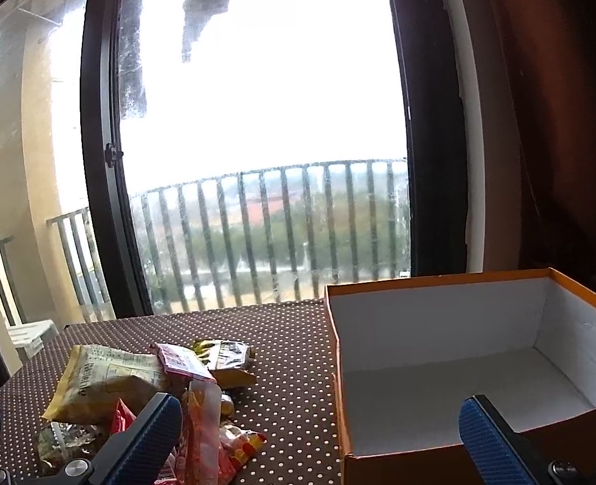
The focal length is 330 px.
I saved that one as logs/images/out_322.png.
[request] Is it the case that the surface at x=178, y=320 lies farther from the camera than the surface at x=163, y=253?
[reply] nope
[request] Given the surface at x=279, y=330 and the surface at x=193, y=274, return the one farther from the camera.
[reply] the surface at x=193, y=274
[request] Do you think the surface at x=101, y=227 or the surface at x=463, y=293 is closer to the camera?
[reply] the surface at x=463, y=293
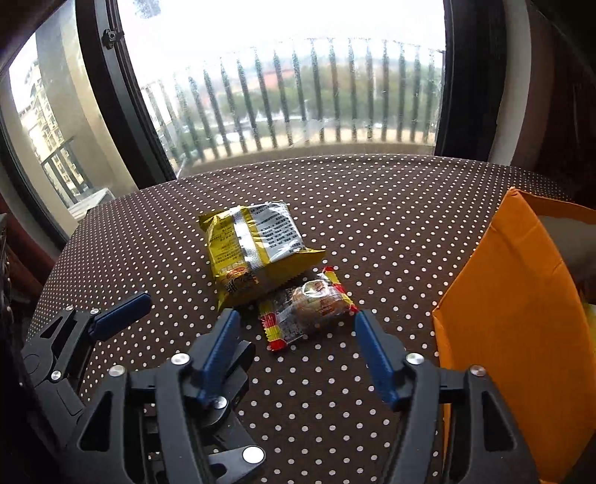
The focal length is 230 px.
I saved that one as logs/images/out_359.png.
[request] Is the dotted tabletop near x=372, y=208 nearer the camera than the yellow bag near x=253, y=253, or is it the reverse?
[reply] the yellow bag
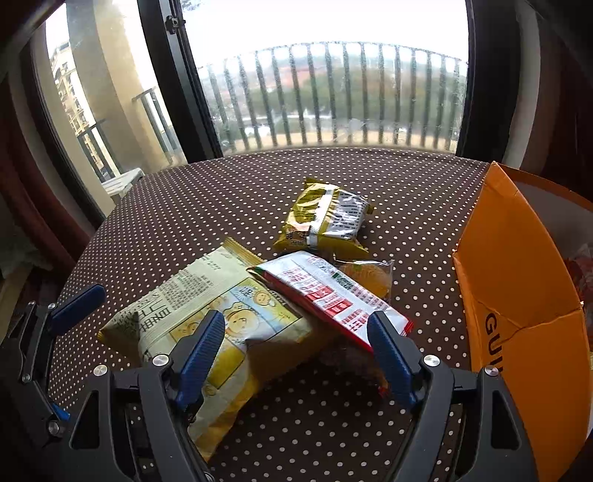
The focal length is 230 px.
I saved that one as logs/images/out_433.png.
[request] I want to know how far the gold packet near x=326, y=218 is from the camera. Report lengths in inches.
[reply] 8 in
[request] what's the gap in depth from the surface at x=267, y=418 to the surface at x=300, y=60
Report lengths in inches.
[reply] 10 in
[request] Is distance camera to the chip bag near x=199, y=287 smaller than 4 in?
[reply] nope
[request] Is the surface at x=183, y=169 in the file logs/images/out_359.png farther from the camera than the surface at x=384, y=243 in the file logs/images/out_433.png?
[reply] yep
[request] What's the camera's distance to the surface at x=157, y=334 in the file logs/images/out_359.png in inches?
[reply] 6 in
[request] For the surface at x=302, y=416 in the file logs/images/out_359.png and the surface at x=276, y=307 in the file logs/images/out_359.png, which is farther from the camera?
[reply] the surface at x=276, y=307 in the file logs/images/out_359.png
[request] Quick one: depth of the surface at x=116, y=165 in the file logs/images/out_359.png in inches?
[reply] 62 in
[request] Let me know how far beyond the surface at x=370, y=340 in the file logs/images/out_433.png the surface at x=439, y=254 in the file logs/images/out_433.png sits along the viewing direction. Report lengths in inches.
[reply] 4 in
